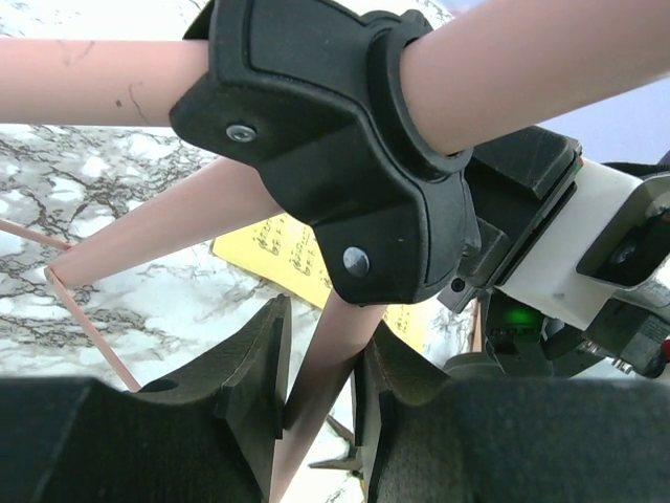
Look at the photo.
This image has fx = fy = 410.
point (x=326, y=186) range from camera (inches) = 2.8
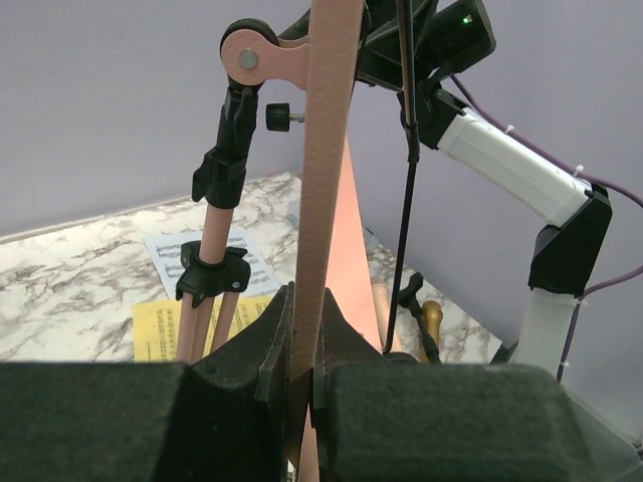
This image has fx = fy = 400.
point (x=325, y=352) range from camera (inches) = 3.3
